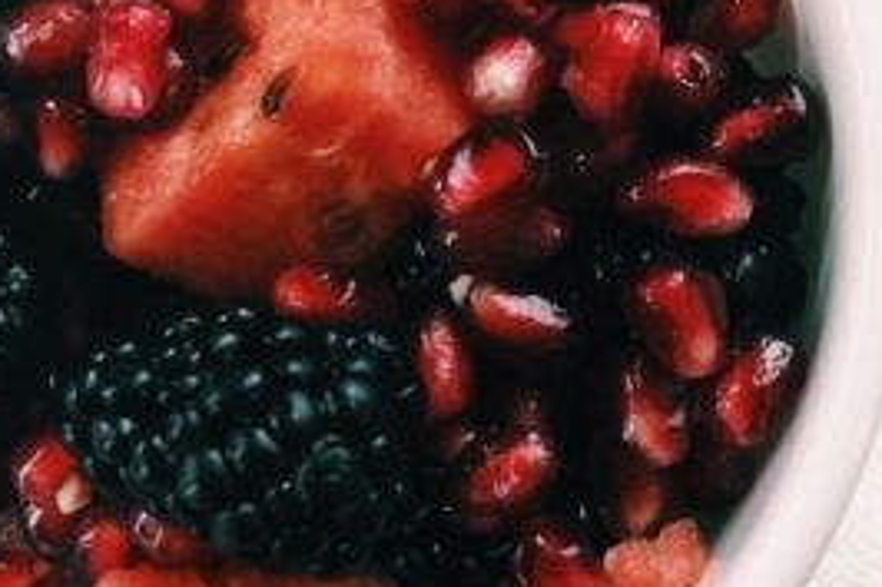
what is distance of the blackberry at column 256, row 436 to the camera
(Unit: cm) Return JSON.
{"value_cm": 28.0}

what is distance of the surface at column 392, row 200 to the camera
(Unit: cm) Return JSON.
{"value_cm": 29.8}

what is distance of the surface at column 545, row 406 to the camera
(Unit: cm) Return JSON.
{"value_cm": 29.9}

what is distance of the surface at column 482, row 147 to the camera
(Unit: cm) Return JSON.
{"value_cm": 29.0}

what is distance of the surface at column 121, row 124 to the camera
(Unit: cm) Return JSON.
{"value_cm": 29.5}

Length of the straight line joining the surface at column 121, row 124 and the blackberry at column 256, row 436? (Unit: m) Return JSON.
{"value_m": 0.032}

